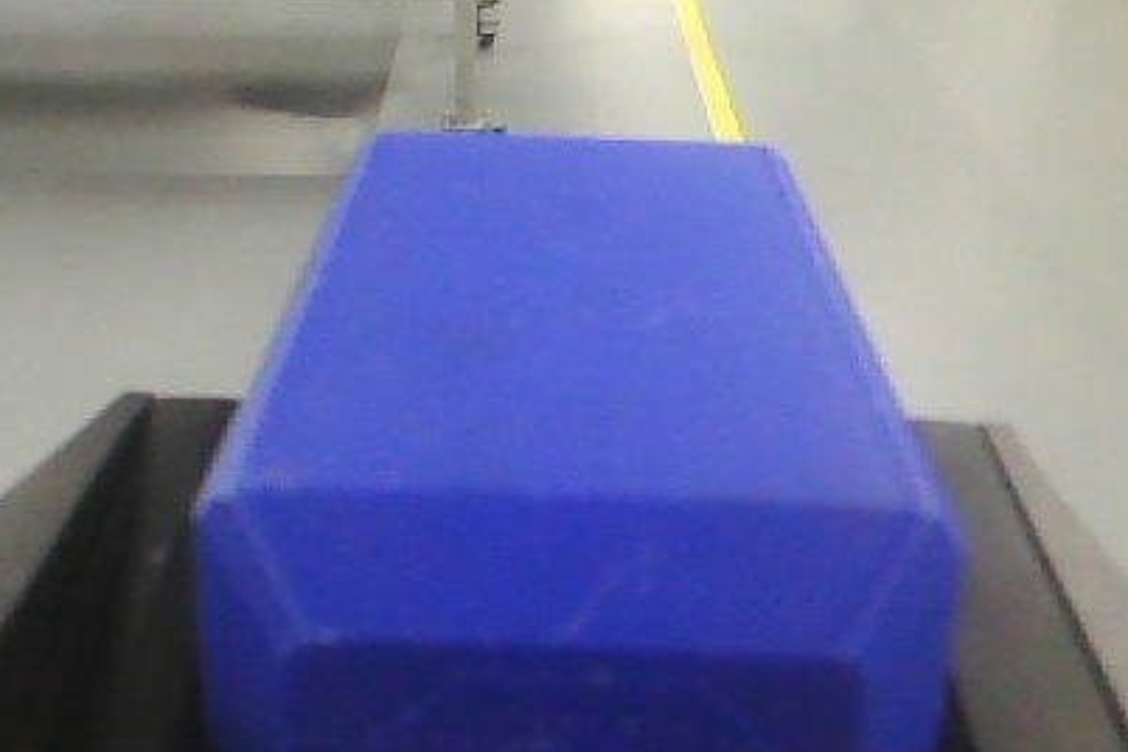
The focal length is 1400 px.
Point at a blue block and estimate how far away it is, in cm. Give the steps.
Pixel: (576, 540)
Edges: (197, 534), (960, 542)
Span in pixels = √((960 - 197)² + (542 - 534)²) = 763 px
Real span ≈ 4.2 cm
Depth = focal length × real span / span in pixels = 1400 × 4.2 / 763 = 7.7 cm
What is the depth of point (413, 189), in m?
0.11
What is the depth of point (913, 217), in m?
2.38
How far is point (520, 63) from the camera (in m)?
3.04
